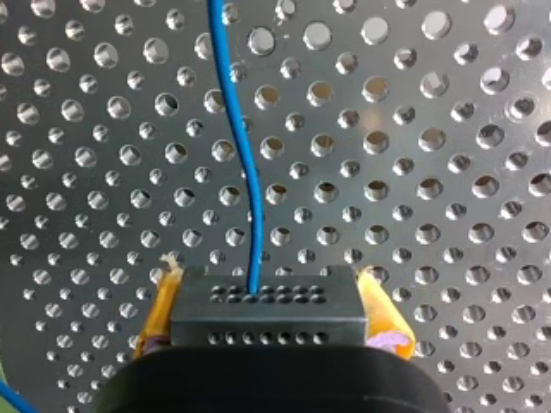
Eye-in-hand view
The estimated depth of the point at (x=481, y=233) from the camera is 21.4 cm.
The z-distance from the camera to the point at (x=293, y=389) is 8.0 cm.
The point at (x=222, y=138) sits 20.6 cm from the camera.
